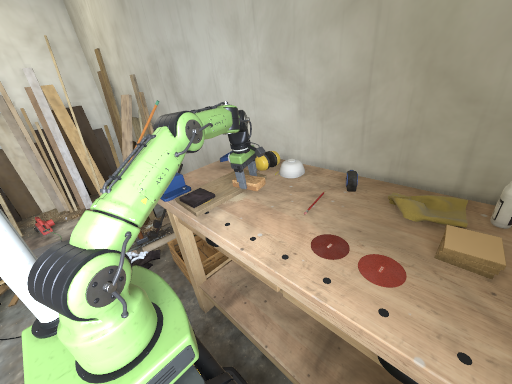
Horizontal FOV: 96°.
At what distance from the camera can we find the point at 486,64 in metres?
0.600

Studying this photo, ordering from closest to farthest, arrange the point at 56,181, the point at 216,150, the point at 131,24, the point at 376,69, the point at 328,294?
the point at 328,294 < the point at 376,69 < the point at 216,150 < the point at 131,24 < the point at 56,181

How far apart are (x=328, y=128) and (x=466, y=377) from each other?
0.844 metres

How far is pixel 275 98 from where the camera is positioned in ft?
3.654

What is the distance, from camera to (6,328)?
4.936 ft

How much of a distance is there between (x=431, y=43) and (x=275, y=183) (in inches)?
25.97

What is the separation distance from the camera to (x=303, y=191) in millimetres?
898

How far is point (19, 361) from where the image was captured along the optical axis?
130.7 centimetres

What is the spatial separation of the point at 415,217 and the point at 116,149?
151.23 inches

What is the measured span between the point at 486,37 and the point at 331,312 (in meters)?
0.778

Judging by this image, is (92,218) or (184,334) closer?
(92,218)

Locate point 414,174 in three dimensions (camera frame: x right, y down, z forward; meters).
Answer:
(0.569, -0.063, 0.823)

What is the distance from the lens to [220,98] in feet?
4.592

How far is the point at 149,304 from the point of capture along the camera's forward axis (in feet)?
1.413

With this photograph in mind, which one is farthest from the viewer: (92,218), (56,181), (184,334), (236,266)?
(56,181)

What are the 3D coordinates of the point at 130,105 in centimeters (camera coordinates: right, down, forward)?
(-129.6, -89.3, 236.6)

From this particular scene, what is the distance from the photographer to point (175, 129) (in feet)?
1.523

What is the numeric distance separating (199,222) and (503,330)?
0.744 meters

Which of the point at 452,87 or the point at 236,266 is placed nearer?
the point at 452,87

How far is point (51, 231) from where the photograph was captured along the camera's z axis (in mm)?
2482

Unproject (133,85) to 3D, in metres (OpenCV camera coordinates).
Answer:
(-1.156, -1.005, 2.162)

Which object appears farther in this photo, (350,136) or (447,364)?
(350,136)

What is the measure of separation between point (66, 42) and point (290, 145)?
3326mm
